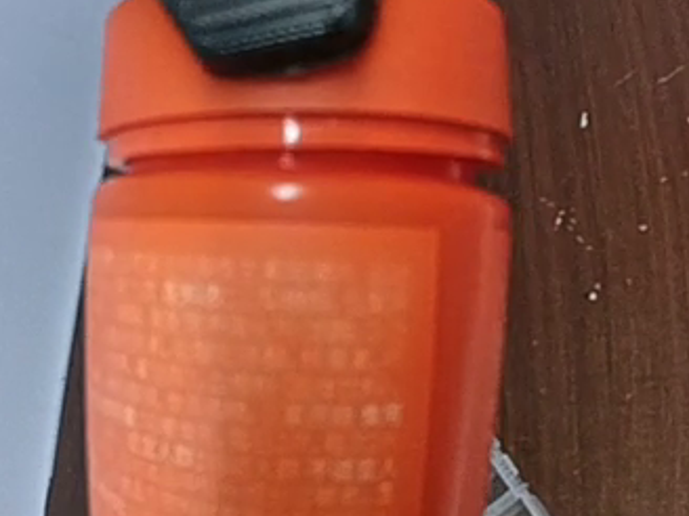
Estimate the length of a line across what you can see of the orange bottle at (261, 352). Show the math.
Real size ≈ 4.6 cm
Edges: (89, 352), (500, 352)
Apparent size = 500 - 89 = 411 px
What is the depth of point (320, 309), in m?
0.064
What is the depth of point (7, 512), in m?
0.636
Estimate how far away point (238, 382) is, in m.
0.065
